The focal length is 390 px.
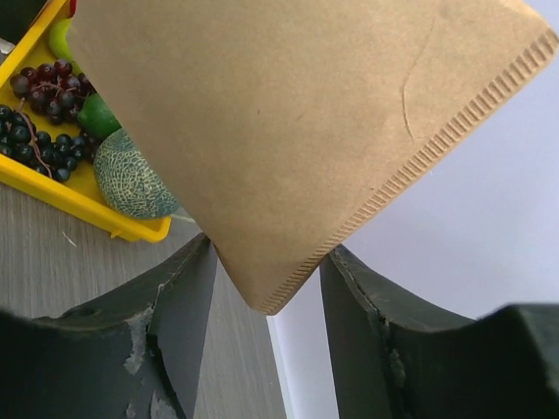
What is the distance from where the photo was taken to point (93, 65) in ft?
0.41

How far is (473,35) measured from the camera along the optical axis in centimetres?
8.9

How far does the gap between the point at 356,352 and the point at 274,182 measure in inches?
2.00

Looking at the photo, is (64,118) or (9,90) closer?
(9,90)

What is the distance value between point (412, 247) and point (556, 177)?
0.652ft

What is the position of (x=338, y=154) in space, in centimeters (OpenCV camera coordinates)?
(1.6, -1.5, 10.6)

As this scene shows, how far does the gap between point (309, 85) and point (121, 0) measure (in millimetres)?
62

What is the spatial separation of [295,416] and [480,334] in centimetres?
69.2

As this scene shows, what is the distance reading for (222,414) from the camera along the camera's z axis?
1.776 ft

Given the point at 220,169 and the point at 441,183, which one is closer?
the point at 220,169

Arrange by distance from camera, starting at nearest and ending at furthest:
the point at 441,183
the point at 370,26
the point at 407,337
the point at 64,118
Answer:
the point at 407,337, the point at 370,26, the point at 64,118, the point at 441,183

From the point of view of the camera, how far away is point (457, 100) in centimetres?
9.4

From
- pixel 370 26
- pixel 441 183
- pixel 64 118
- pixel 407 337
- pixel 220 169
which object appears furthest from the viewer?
pixel 441 183

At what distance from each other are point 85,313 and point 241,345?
575mm

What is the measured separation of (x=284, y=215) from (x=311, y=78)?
40 millimetres

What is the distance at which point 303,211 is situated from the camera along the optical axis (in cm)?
11.5

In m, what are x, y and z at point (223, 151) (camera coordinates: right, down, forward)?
(-0.016, -0.017, 0.112)

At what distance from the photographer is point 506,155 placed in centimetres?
50.2

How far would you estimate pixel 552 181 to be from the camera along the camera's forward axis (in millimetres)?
470

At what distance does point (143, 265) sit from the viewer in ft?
1.73

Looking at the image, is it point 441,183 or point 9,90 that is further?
point 441,183

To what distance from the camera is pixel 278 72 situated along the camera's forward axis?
10.1 centimetres

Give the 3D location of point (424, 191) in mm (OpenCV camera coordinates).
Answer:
(212, -26, 562)
